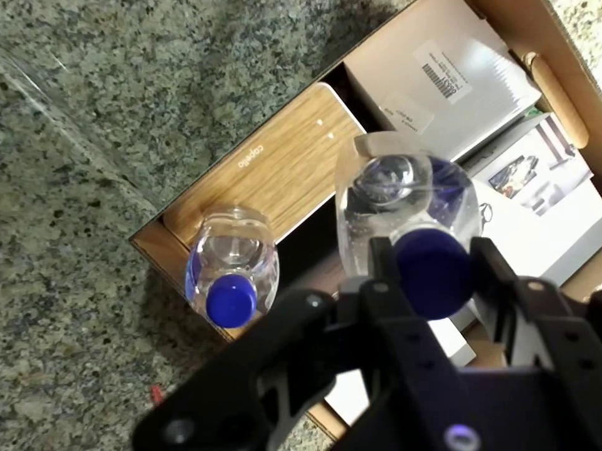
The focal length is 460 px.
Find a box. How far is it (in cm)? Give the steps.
Pixel: (444, 88)
Edges: (380, 123), (499, 37)
Apparent size = sqrt((499 - 380)^2 + (123 - 37)^2) = 147 px
Actual size: about 14.0 cm
Distance = focal length * actual size / apparent size = 460 * 14.0 / 147 = 43.8 cm
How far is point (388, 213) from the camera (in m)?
0.189
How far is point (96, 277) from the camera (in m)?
0.473
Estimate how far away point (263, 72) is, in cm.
59.0
